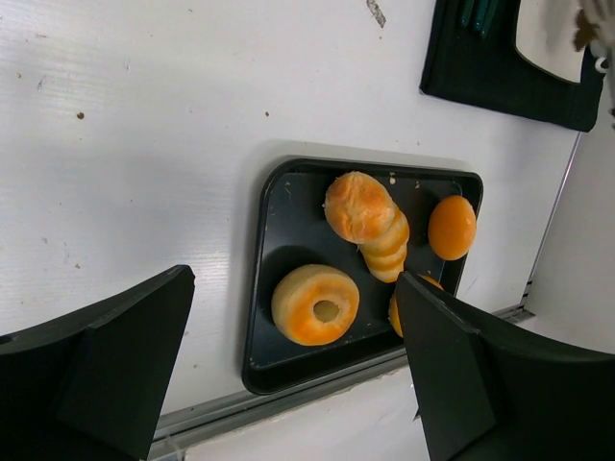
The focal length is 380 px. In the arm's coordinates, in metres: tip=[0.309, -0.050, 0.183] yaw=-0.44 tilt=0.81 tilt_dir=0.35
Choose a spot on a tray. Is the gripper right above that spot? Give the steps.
Tray: pixel (295, 237)
Where the gripper would land: (164, 194)
Gap right in the image ≈ 0.119 m
Gap up in the image ≈ -0.060 m
Image right, in the arm's axes = (cos(yaw), sin(yaw)) = (cos(-0.44), sin(-0.44)) = (0.905, -0.426)
Image up, in the arm's axes = (-sin(yaw), cos(yaw)) = (0.426, 0.905)
Move = gap right × image right + gap up × image up = 0.119 × (0.905, -0.426) + (-0.060) × (0.426, 0.905) = (0.082, -0.105) m
Goal = tip + move = (0.309, -0.050) + (0.082, -0.105) = (0.391, -0.155) m
Length of the move = √(0.082² + (-0.105)²) = 0.133 m
Lined up (within 0.02 m)? 0.133 ≥ 0.02, so no
